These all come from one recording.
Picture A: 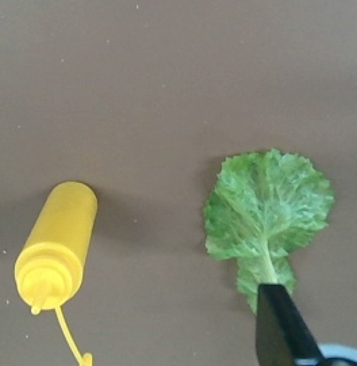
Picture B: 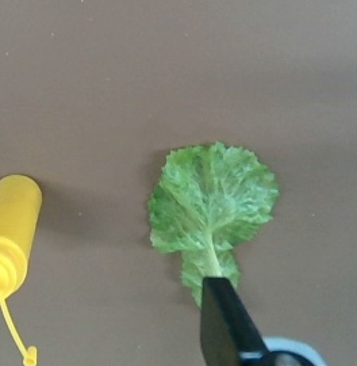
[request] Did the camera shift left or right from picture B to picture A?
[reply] left
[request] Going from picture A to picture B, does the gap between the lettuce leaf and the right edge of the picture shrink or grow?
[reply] grow
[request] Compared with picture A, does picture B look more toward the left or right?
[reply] right
